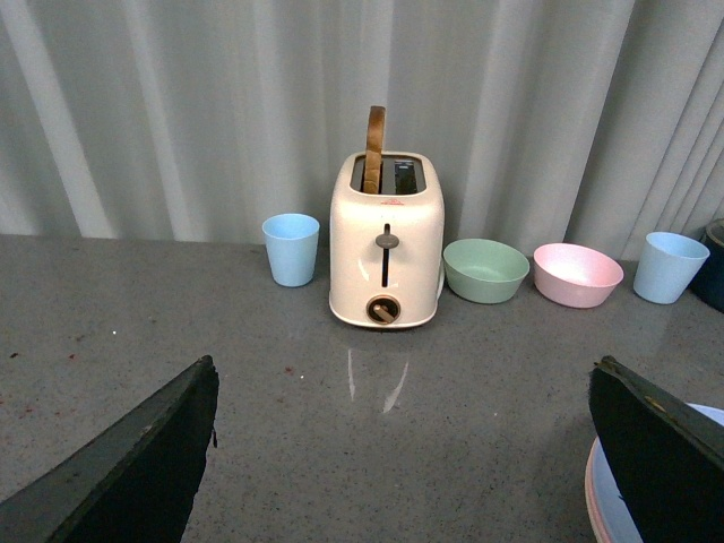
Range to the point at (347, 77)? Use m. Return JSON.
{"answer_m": 0.625}
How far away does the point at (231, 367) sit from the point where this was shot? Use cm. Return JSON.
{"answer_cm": 50.0}
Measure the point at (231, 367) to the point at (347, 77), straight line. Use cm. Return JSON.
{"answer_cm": 41.7}
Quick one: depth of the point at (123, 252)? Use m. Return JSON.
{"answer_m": 0.715}
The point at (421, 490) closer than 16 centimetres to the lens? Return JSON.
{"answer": false}
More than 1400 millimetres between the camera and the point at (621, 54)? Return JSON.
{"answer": false}
